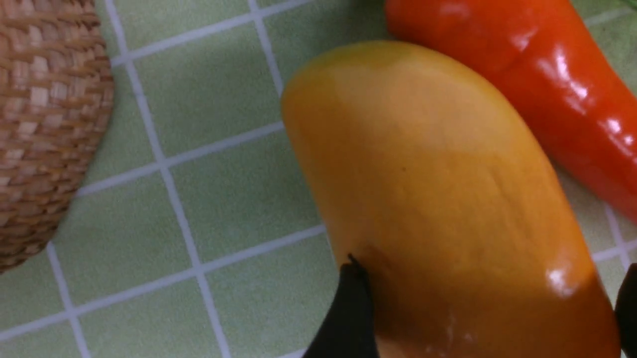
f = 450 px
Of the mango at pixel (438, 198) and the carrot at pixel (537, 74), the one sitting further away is the carrot.
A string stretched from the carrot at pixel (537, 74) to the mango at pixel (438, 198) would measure 2 in.
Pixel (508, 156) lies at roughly 4 in from the camera.
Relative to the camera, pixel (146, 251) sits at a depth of 6 in.
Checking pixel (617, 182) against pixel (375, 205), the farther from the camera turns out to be pixel (617, 182).
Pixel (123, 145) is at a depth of 6 in.
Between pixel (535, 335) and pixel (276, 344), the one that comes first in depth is pixel (535, 335).
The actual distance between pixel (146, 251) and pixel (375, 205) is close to 4 in.
